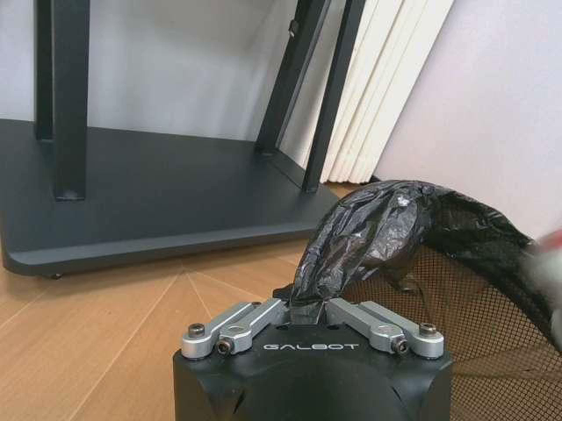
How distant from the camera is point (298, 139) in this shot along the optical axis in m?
1.007

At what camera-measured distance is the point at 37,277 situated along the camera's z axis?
0.489 meters

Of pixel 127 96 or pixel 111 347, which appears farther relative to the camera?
pixel 127 96

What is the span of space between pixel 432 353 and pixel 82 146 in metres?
0.527

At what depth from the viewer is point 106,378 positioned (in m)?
0.405

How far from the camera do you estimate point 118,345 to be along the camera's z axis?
44.5 cm

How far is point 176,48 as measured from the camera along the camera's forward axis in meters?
0.802

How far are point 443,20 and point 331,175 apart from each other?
0.581 meters

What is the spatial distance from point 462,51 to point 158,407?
1163 millimetres

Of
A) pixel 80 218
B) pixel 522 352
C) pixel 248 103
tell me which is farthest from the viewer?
pixel 248 103

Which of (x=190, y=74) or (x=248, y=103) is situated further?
(x=248, y=103)

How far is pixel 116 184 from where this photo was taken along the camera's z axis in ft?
1.967

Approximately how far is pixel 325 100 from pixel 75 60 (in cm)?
49.6

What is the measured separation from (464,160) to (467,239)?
0.912 meters

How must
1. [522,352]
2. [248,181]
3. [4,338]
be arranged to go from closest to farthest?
[522,352] → [4,338] → [248,181]

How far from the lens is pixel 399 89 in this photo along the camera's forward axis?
3.546ft

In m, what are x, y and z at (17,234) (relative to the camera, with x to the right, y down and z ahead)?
(-0.336, 0.023, 0.432)

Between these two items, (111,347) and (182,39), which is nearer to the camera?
(111,347)

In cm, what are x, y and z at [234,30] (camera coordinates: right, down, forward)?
(-12.1, -46.3, 85.0)

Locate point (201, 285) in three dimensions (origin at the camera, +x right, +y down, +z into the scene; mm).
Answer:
(-139, 118, 590)

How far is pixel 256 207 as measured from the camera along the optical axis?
2.320 ft

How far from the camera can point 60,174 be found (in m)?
0.497

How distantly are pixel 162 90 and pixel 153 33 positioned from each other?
5.04 inches
